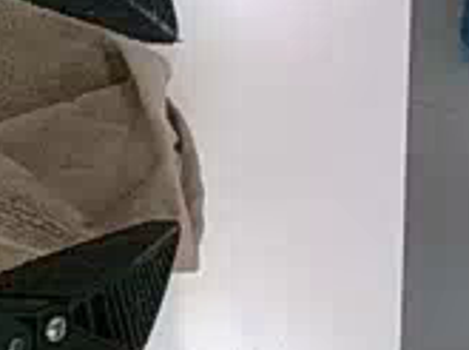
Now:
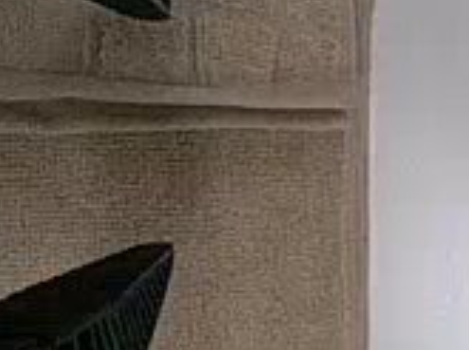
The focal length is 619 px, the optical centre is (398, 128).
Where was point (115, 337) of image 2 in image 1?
on the gripper
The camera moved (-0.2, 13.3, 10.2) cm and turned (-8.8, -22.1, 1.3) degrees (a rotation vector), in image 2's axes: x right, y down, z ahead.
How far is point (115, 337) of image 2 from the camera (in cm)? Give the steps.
In image 1: it moves with the camera, so can't triangulate
Depth by eye ~ 15.2 cm
